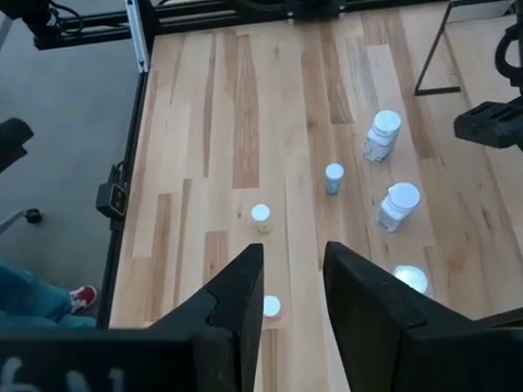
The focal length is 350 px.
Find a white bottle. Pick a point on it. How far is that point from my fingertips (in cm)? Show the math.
Where the fingertips would meet: at (296, 259), depth ~ 10.9 cm
White bottle: at (386, 125), depth ~ 52.4 cm
Ahead = object depth - fingertip depth = 52.4 - 10.9 = 41.5 cm
Right of the fingertips ~ 17.3 cm
Down from the fingertips ~ -12.8 cm
Straight-line distance = sqrt(ahead**2 + right**2 + down**2) = sqrt(41.5**2 + 17.3**2 + (-12.8)**2) = 46.7 cm
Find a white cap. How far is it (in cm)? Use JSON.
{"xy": [272, 304], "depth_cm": 45.6}
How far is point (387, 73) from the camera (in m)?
0.674
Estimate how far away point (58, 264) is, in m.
1.560
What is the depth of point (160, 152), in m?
0.660
